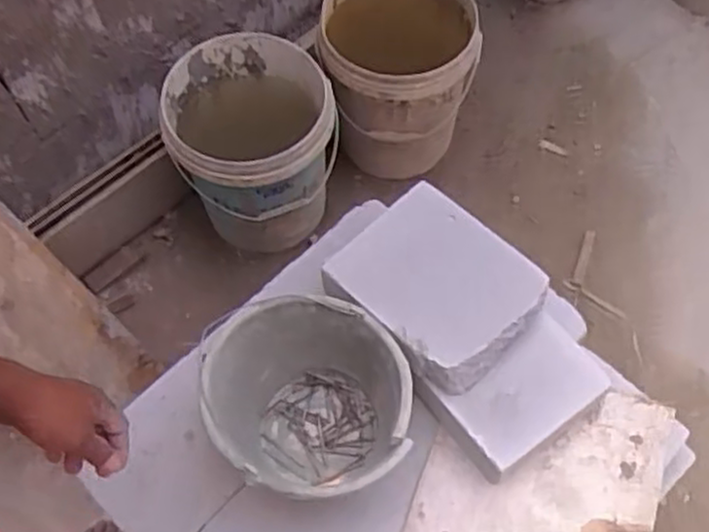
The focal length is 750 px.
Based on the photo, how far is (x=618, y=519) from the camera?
3.088ft

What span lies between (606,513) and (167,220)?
45.15 inches

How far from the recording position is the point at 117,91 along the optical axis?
5.233 feet

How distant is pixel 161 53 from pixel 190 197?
0.308m

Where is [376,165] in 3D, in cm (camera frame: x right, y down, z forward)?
(5.0, -22.2, 168.2)

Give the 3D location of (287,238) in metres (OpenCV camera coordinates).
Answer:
(-0.145, -0.058, 1.641)

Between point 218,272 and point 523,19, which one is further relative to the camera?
point 523,19

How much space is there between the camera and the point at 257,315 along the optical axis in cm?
92.6

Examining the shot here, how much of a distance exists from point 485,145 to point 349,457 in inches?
38.17

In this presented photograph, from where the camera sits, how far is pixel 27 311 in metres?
1.201

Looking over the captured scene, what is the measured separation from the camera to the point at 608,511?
947 mm

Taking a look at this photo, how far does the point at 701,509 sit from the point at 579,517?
594mm

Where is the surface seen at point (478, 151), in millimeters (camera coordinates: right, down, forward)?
(288, -265, 1735)

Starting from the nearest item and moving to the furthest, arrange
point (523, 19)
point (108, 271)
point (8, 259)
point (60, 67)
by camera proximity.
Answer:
point (8, 259)
point (60, 67)
point (108, 271)
point (523, 19)

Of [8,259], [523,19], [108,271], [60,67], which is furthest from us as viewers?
[523,19]

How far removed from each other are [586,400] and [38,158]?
1175 mm

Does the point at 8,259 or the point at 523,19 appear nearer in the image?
the point at 8,259

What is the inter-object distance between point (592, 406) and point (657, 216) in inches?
29.54

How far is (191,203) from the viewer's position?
67.63 inches

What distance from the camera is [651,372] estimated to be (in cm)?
151.0

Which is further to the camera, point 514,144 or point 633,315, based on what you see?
point 514,144

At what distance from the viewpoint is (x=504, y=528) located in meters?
0.946

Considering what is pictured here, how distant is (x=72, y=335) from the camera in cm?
126.8
